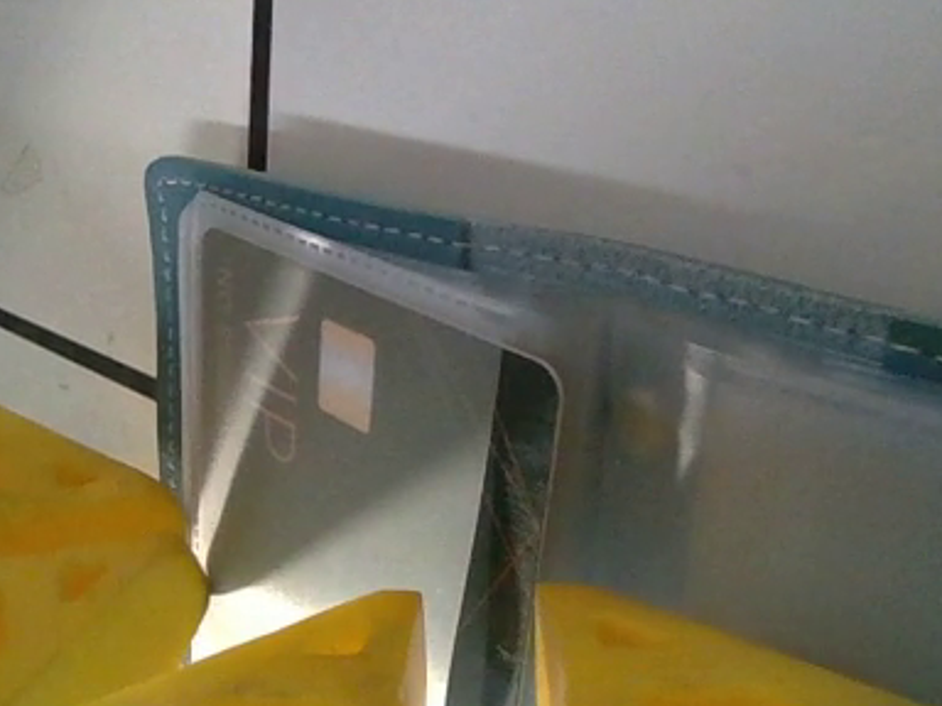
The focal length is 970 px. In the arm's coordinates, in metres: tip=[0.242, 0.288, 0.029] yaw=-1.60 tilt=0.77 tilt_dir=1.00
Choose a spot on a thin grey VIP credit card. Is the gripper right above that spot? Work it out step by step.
Thin grey VIP credit card: at (359, 469)
Where the gripper would land: (532, 607)
Error right in the picture ~ -0.024 m
Error up in the picture ~ 0.010 m
Picture right, in the arm's axes = (cos(yaw), sin(yaw)) = (cos(-1.60), sin(-1.60)) = (-0.029, -1.000)
Picture up, in the arm's axes = (-sin(yaw), cos(yaw)) = (1.000, -0.029)
Move = error right * picture right + error up * picture up = -0.024 * (-0.029, -1.000) + 0.010 * (1.000, -0.029) = (0.011, 0.024) m
New position = tip + move = (0.242, 0.288) + (0.011, 0.024) = (0.253, 0.312) m
Length of the move = sqrt(0.011**2 + 0.024**2) = 0.026 m
Lined up (within 0.02 m)? 0.026 >= 0.02, so no
